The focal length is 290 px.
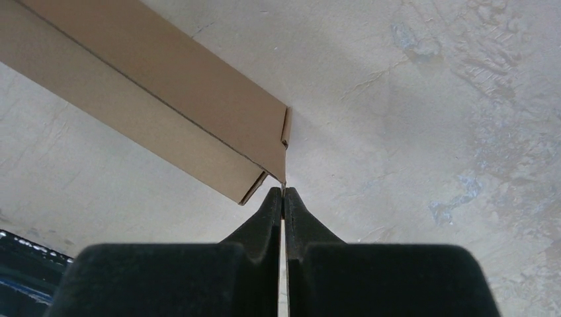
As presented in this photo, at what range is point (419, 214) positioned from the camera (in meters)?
0.289

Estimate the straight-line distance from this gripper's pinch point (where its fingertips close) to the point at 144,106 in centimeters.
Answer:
8.7

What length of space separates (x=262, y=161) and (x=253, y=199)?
141mm

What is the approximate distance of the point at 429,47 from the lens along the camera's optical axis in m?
0.233

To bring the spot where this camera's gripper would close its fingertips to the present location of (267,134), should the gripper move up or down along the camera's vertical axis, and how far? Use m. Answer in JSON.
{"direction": "up", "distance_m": 0.033}

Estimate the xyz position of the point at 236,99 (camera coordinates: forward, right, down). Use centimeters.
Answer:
(19.2, -3.3, -4.3)

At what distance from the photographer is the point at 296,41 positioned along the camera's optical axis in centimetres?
23.2

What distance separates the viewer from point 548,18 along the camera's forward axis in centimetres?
22.6

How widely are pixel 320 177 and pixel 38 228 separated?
297 millimetres

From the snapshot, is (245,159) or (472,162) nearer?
(245,159)

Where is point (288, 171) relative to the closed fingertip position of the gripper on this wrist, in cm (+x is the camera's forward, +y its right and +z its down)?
(12.2, 0.4, -0.8)

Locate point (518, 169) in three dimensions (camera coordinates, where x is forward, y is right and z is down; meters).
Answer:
(0.271, 0.222, 0.006)

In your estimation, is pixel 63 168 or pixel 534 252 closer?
pixel 63 168

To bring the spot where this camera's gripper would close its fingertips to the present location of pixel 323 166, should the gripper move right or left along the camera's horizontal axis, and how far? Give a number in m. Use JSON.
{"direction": "right", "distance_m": 0.037}

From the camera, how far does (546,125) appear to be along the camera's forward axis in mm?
256

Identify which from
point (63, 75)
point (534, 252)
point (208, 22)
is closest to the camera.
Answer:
point (63, 75)

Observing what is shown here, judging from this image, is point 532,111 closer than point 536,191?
Yes

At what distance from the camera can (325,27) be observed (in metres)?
0.228

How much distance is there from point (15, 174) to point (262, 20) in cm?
27.6

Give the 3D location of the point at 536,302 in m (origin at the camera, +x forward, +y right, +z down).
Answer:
(0.330, 0.290, 0.162)

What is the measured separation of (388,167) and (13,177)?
36.0cm

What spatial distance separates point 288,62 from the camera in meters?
0.237

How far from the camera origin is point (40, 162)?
26.9 centimetres

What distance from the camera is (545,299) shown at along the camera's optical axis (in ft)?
1.077

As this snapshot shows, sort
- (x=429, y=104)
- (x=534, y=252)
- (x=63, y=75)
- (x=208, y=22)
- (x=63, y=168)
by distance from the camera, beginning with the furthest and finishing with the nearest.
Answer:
(x=534, y=252)
(x=63, y=168)
(x=429, y=104)
(x=208, y=22)
(x=63, y=75)

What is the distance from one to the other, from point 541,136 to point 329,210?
0.674 feet

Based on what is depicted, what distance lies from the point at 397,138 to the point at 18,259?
41.1 cm
